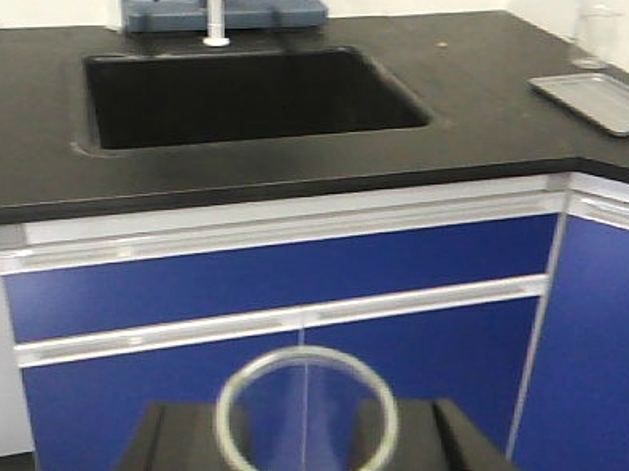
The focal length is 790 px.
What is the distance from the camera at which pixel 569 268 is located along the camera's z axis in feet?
4.00

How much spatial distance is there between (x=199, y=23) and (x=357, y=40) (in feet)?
1.01

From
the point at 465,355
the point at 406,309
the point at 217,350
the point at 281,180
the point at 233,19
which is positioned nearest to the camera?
the point at 281,180

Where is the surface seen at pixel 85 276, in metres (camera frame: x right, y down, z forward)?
(-0.293, 0.052, 0.998)

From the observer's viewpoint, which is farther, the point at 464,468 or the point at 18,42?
the point at 18,42

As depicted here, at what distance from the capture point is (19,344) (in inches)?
39.87

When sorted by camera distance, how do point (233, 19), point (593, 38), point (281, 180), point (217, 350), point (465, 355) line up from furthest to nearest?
point (233, 19), point (593, 38), point (465, 355), point (217, 350), point (281, 180)

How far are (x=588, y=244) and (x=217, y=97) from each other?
713 mm

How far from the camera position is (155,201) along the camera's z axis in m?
0.96

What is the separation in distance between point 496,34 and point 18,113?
0.96 metres

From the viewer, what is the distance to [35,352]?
3.373 ft

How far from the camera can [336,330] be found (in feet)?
3.85

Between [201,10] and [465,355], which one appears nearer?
[465,355]

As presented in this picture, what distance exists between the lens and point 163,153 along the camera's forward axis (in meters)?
1.05

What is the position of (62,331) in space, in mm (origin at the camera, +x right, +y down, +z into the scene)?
(-331, 127, 1027)

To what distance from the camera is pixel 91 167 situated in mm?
1005

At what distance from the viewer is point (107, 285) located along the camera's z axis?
3.329 feet

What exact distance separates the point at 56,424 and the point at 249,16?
2.811 ft

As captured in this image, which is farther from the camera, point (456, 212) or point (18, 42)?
point (18, 42)

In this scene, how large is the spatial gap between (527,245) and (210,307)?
492 millimetres

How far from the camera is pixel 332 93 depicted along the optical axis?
1.54 m

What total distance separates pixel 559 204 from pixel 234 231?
0.49m

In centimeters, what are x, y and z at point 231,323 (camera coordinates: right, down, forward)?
(-11.7, 12.5, 110.7)
